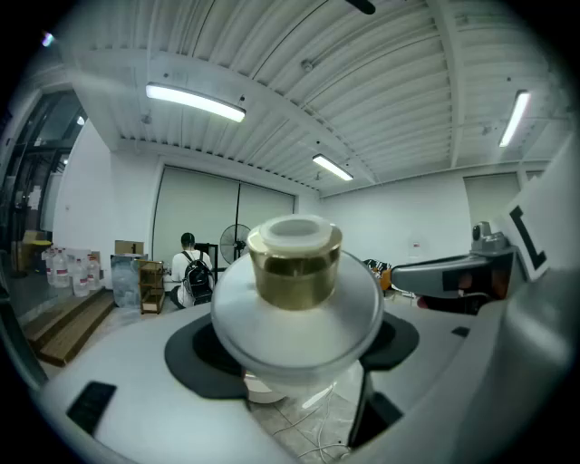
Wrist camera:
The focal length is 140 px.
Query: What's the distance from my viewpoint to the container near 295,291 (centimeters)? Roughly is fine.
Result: 6 cm.
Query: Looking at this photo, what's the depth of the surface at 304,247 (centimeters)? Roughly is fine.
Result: 6 cm.
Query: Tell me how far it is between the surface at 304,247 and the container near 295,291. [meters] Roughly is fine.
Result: 0.02 m.
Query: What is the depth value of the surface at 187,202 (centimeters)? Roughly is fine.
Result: 228 cm.
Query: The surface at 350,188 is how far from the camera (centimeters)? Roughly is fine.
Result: 358 cm.
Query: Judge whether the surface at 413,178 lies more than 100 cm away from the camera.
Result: Yes.
